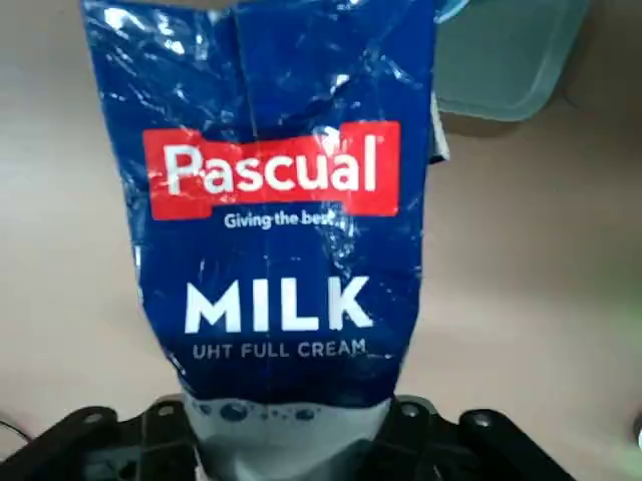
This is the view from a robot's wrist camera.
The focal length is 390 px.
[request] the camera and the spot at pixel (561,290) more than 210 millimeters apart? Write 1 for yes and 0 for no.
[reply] 1
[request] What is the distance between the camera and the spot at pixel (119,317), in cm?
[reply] Around 47.6 centimeters.
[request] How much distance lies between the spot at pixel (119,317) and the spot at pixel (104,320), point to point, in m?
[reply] Roughly 0.021 meters.
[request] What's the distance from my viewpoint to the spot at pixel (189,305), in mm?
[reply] Maybe 75 millimeters.
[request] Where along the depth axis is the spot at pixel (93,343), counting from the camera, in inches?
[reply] Roughly 19.5 inches from the viewpoint.
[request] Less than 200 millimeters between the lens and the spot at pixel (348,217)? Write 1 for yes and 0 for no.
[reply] 1
